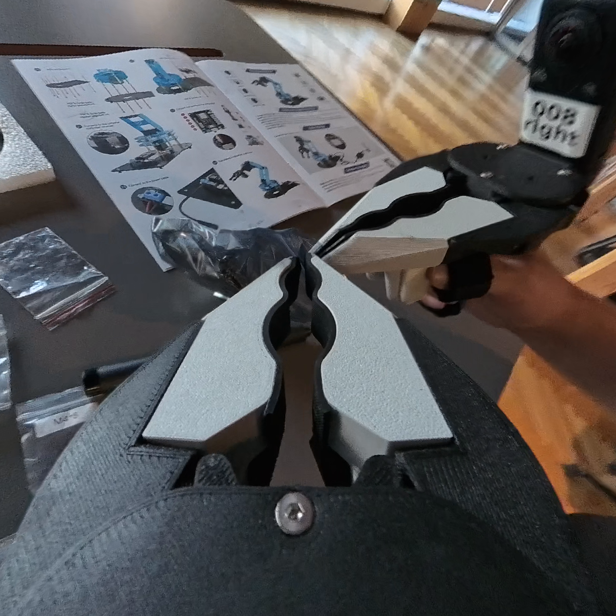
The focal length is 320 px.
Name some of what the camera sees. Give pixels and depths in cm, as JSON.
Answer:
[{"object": "open instruction booklet", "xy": [186, 136], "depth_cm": 33.9}, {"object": "dark table", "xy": [94, 7], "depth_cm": 40.0}]

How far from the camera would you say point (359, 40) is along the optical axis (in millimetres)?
4011

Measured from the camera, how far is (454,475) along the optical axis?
0.061 m

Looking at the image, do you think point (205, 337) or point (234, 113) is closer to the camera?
point (205, 337)

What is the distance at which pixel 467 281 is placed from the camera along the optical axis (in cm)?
17.1

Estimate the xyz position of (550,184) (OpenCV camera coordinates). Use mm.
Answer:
(128, -66, 169)

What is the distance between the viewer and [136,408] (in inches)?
2.83

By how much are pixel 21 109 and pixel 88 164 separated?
0.083 metres

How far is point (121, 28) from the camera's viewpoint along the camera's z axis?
39.8cm

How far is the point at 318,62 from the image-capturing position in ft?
10.409

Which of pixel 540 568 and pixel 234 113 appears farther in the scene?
pixel 234 113

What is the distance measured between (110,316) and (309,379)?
0.155m

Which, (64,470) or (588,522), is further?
(588,522)

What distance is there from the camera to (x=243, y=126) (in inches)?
14.90

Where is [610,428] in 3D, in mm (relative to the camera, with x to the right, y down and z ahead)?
(1874, 729, 2088)

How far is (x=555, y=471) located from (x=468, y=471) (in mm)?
2259

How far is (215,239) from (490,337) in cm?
34.8

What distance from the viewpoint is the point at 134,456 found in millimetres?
63
